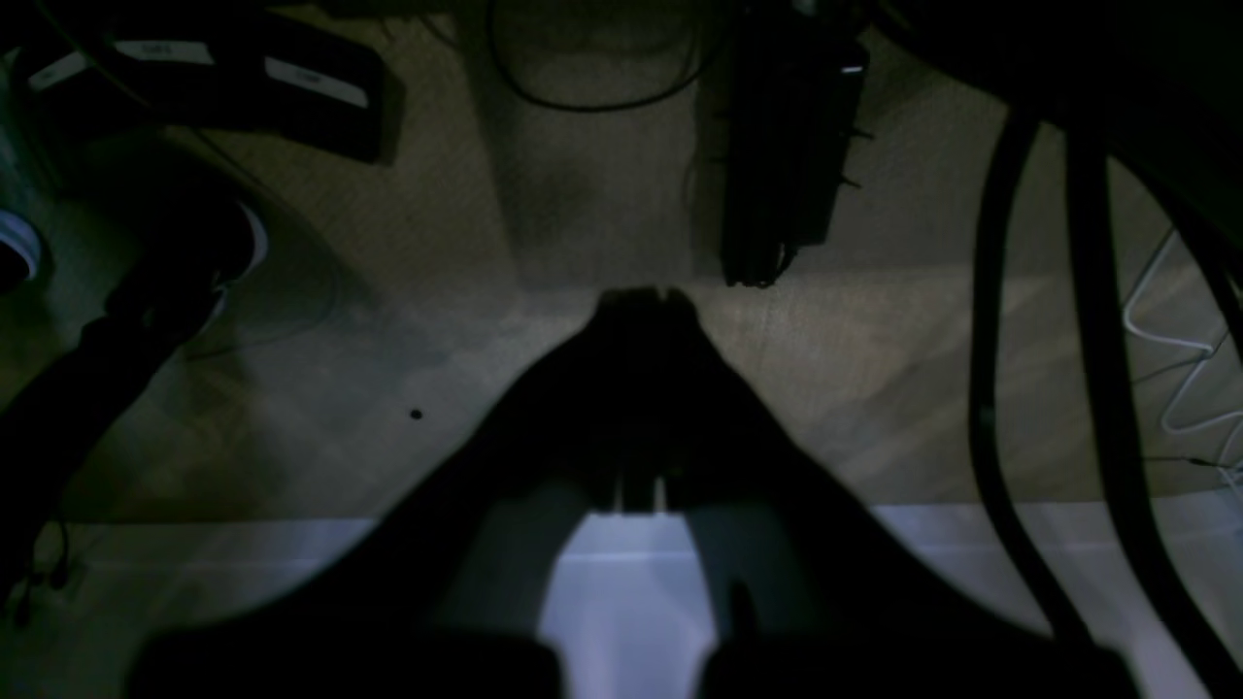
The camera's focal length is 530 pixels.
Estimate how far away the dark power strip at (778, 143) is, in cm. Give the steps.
True size ≈ 11.6 cm
Edge pixels: (729, 136), (844, 153)
Size in the image = √((844 - 729)² + (153 - 136)²) = 116 px
Distance = focal length × true size / size in the image = 530 × 11.6 / 116 = 53.0 cm
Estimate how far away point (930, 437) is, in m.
0.976
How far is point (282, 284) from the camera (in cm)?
72.5
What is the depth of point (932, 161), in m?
0.606
